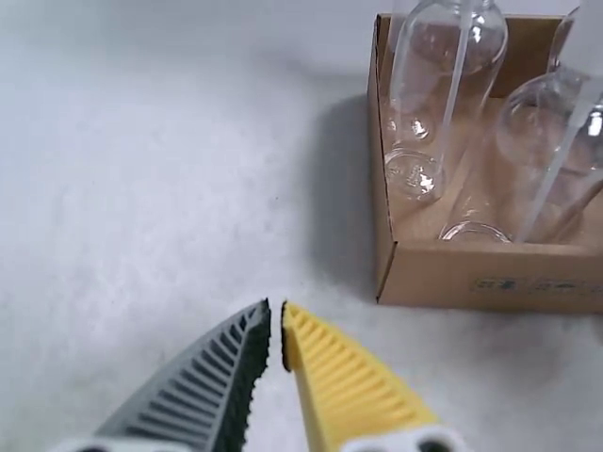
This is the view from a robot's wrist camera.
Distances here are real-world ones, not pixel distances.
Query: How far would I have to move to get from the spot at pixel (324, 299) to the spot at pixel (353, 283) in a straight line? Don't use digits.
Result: Twenty millimetres
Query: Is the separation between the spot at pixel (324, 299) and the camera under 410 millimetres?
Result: Yes
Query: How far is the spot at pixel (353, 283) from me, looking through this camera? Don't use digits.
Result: Two hundred sixty-one millimetres
